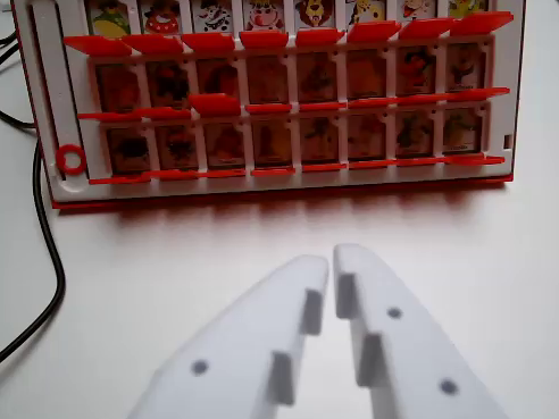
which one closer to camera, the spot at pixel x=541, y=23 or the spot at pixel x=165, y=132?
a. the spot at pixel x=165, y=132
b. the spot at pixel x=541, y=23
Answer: a
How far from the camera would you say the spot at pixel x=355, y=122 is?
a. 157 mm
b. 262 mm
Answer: b
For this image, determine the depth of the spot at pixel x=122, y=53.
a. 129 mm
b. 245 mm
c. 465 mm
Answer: b
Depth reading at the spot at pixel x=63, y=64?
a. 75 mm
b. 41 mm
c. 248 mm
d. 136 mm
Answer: c
